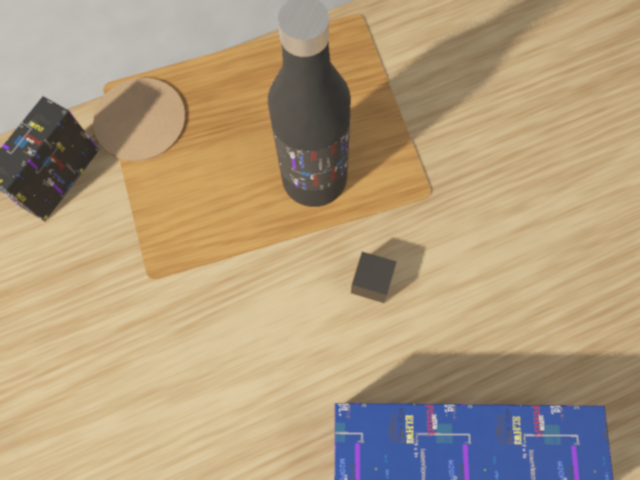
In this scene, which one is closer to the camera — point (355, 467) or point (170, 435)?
point (355, 467)

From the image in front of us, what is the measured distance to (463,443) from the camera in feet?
1.544

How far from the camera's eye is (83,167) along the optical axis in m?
0.616

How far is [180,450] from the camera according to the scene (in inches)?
21.30

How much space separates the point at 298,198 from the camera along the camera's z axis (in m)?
0.590

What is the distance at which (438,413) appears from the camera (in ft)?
1.566

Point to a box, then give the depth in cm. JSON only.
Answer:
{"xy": [44, 158], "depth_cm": 55.6}

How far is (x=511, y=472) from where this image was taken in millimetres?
464

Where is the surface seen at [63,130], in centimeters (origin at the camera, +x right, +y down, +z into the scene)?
(-21.5, -9.2, 56.1)

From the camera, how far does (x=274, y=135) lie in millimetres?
505

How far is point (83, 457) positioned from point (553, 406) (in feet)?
1.206

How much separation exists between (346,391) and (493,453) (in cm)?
13.3

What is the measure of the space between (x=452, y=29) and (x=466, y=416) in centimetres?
38.1

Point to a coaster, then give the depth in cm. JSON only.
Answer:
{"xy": [139, 119], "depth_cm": 62.8}

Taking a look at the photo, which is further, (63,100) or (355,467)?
(63,100)

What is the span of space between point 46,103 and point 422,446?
0.405 m

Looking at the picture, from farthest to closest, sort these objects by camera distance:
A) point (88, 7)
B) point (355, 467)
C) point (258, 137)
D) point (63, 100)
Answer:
point (63, 100), point (88, 7), point (258, 137), point (355, 467)

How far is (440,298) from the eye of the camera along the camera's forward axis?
1.889ft

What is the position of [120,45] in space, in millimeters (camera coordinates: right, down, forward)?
(-326, -318, 1095)
